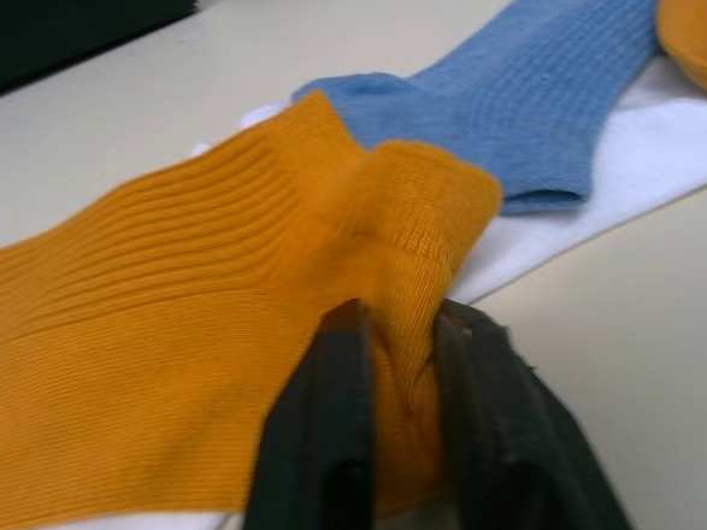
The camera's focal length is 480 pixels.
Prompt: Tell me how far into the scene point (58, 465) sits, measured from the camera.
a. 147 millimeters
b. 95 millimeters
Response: b

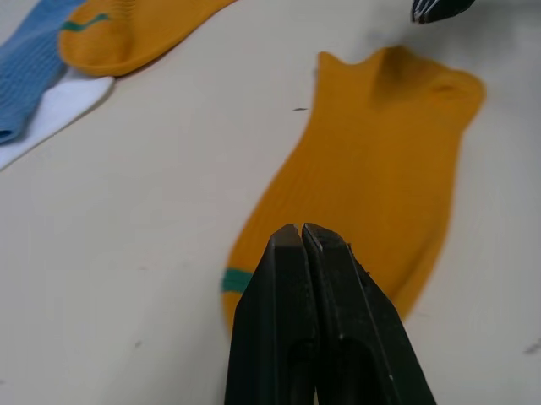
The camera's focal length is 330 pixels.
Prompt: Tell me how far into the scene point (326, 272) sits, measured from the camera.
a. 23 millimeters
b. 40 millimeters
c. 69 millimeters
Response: c

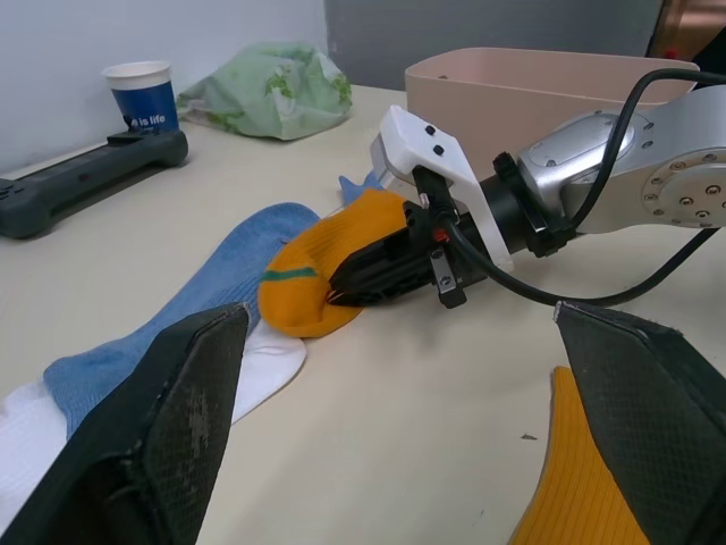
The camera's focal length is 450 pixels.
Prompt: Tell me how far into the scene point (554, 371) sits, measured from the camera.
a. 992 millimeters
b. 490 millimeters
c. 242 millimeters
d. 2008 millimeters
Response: c

